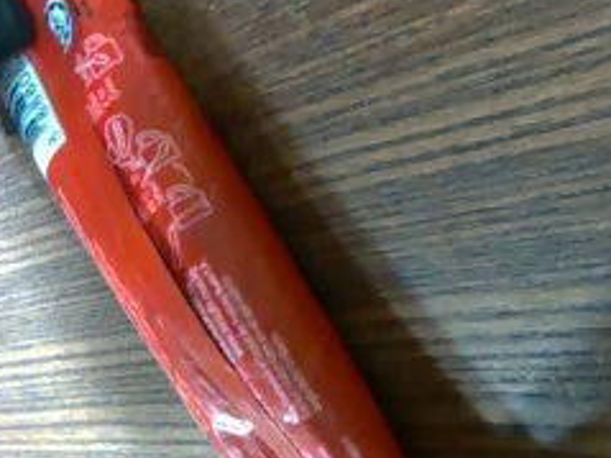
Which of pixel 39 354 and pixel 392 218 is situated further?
pixel 39 354

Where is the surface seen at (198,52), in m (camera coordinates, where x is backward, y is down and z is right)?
(-0.114, -0.023, -0.013)

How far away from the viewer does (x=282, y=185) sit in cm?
10.8

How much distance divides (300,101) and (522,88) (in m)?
0.031

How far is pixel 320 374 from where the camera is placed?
0.099 metres

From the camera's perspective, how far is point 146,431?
0.467 feet

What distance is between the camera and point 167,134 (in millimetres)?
109

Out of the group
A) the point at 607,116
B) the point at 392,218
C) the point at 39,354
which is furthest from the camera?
the point at 39,354

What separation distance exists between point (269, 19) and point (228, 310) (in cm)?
3.5

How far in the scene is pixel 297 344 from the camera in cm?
10.0

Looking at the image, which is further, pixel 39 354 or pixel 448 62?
pixel 39 354

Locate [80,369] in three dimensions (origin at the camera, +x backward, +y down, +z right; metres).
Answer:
(-0.153, 0.025, -0.039)

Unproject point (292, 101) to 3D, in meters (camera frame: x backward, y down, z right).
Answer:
(-0.104, -0.015, -0.001)

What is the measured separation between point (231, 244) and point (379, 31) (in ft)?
0.103

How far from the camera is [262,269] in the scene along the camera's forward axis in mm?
103

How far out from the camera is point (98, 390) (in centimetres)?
15.0

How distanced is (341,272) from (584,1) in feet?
0.145

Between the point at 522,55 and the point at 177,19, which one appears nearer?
the point at 522,55

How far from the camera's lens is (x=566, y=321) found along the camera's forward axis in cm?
8.3

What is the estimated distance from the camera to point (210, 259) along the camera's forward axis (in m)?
0.105

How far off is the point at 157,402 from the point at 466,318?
65mm

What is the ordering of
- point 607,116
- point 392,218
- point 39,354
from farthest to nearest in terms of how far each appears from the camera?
point 39,354
point 392,218
point 607,116
